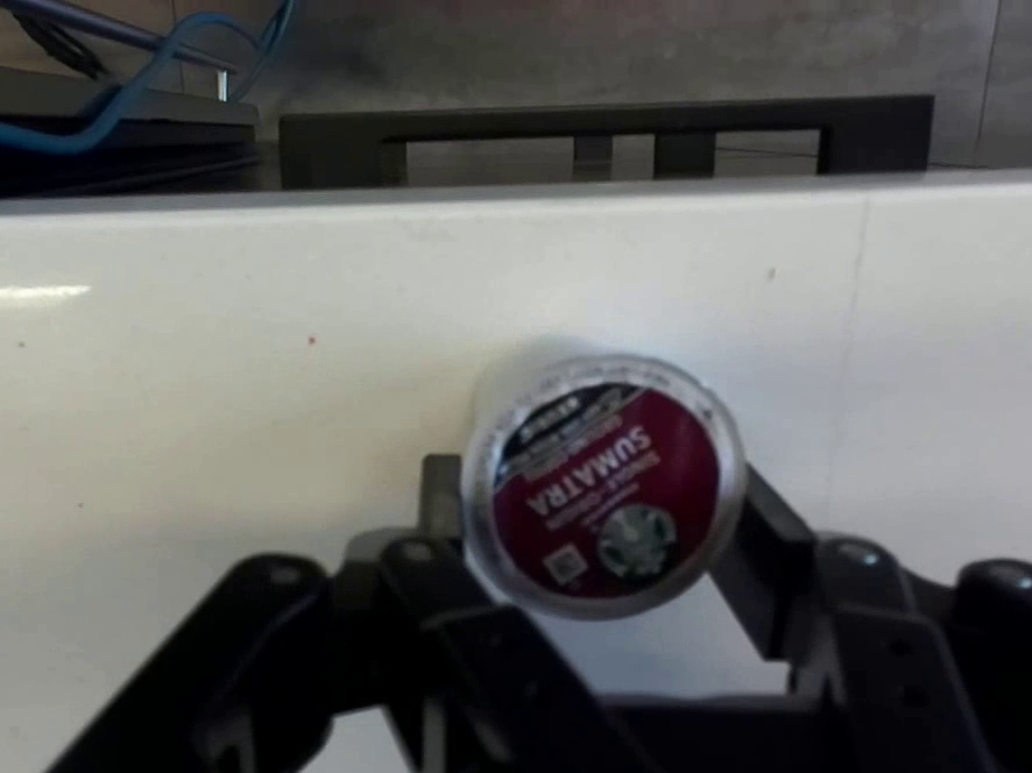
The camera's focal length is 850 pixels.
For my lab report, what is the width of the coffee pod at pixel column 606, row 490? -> 4.9 cm
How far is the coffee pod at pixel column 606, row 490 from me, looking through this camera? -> 15.1 cm
